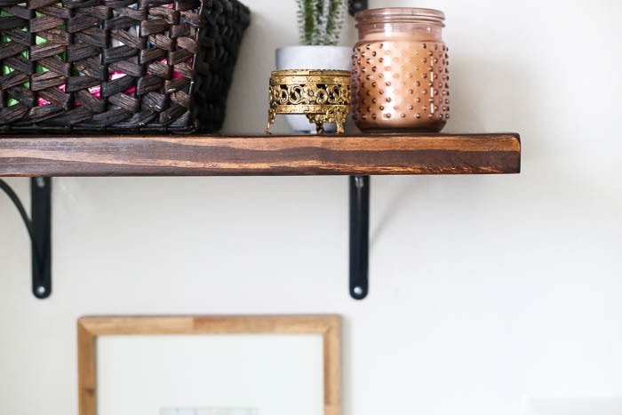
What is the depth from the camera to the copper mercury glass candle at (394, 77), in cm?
64.4
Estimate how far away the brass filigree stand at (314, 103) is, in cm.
61.3
